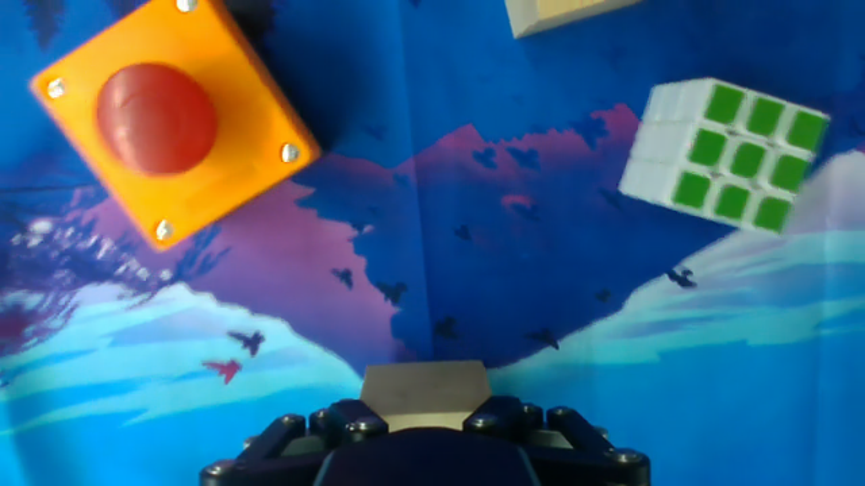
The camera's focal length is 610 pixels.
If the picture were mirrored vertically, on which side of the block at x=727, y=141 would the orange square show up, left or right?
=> Left.
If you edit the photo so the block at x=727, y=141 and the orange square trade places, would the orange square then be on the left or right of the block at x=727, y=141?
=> Right.
